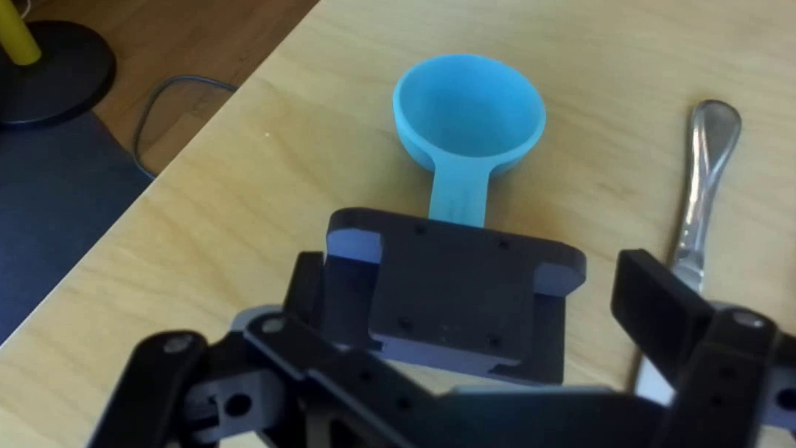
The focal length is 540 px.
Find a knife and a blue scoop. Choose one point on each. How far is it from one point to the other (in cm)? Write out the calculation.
Knife: at (699, 201), depth ≈ 26.3 cm
Blue scoop: at (471, 104), depth ≈ 26.6 cm
Gap in the image plane ≈ 12.1 cm
Depth gap = 26.6 - 26.3 = 0.3 cm
Distance = √(gap in the image plane² + depth gap²) = √(12.1² + 0.3²) = 12.1 cm
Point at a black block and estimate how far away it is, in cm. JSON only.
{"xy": [452, 288], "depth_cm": 18.3}
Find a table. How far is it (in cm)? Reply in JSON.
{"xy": [603, 17], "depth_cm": 34.2}
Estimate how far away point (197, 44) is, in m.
1.369
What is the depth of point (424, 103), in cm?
25.8
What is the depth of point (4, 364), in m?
0.207
